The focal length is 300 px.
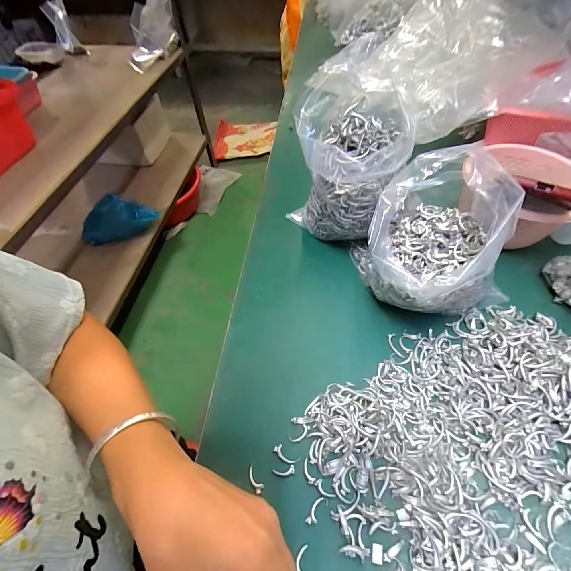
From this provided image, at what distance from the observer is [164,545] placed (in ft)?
0.530

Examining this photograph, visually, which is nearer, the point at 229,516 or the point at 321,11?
the point at 229,516

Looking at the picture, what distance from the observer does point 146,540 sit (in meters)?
0.163

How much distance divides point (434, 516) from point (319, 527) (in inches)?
3.71

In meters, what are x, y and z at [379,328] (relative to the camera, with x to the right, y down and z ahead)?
(0.110, 0.051, 0.354)

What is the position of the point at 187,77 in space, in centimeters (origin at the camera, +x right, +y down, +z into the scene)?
(-51.4, -109.3, 158.6)

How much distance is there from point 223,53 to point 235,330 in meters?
2.566

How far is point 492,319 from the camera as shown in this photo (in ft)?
1.158

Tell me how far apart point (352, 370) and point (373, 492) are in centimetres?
10.7

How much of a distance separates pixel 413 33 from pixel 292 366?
632 mm

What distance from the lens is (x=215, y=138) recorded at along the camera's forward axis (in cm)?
193.9

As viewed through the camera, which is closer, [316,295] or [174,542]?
[174,542]

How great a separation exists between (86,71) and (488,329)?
5.236ft

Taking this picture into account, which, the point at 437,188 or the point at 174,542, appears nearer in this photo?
the point at 174,542

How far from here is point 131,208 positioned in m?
1.082

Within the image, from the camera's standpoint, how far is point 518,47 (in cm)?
51.0

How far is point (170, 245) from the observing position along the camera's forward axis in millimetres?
1410

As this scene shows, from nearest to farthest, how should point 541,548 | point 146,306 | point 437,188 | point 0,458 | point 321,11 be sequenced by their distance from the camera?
1. point 0,458
2. point 541,548
3. point 437,188
4. point 321,11
5. point 146,306

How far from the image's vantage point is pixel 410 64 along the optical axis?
56.0 centimetres

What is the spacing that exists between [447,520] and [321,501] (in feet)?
0.336

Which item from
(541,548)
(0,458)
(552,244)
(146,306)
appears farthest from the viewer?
(146,306)

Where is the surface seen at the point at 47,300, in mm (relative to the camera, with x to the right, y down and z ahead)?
(-211, 14, 268)

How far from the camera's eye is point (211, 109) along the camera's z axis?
1947mm
